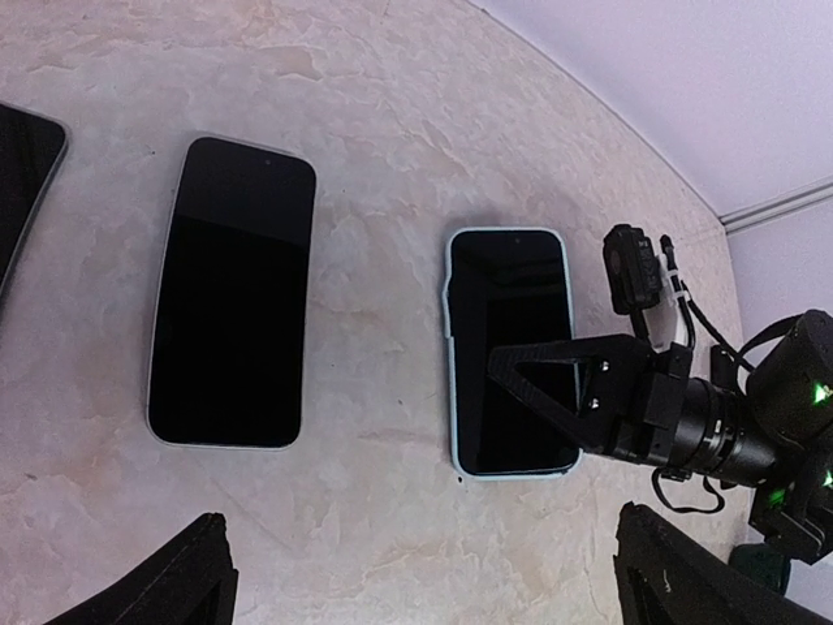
shift to point the gripper at the black phone located at (33,142): 17.8 centimetres to the left, then 9.2 centimetres up
